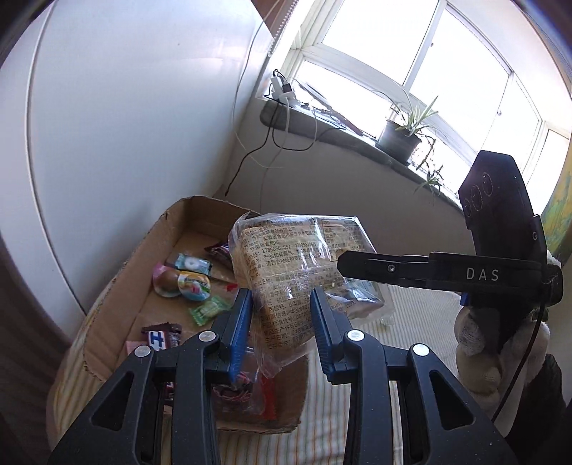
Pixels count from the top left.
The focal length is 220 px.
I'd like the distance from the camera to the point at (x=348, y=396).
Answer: 19.9cm
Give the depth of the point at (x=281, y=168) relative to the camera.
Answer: 64.4cm
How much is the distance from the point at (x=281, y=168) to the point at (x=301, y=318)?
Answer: 58.5cm
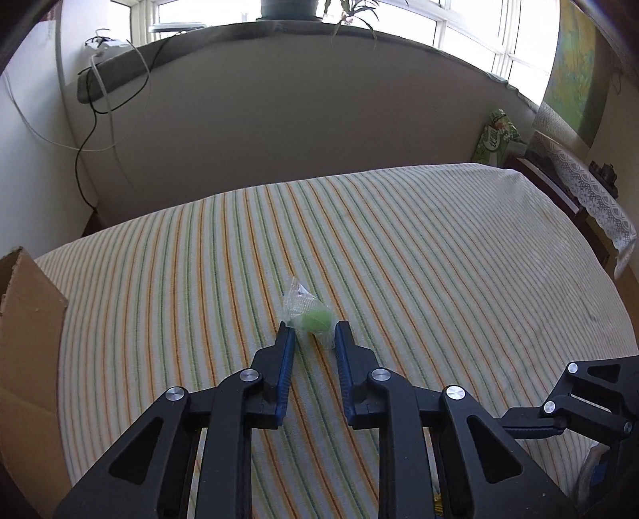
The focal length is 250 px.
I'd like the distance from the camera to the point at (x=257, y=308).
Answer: 13.5cm
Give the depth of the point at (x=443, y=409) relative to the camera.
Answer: 6.1cm
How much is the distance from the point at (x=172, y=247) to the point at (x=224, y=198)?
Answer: 6.5cm
